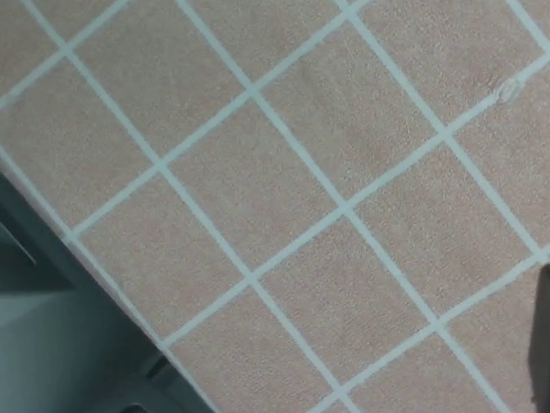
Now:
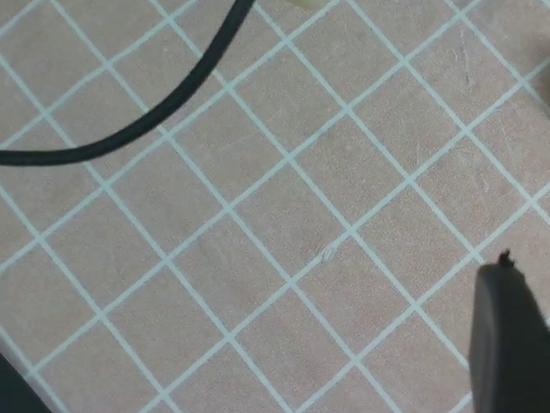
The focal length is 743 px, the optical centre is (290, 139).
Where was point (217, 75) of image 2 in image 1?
out of view
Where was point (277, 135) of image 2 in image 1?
out of view
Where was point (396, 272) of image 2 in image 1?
out of view
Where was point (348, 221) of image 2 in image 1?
out of view
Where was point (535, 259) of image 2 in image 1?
out of view
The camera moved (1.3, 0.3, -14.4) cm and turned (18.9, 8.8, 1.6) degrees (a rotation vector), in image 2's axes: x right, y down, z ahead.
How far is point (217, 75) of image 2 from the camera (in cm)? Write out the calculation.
Same point in image 1: out of view, so can't triangulate
Estimated depth ≈ 38.8 cm
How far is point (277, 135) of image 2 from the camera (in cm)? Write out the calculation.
Same point in image 1: out of view, so can't triangulate
Estimated depth ≈ 38.3 cm
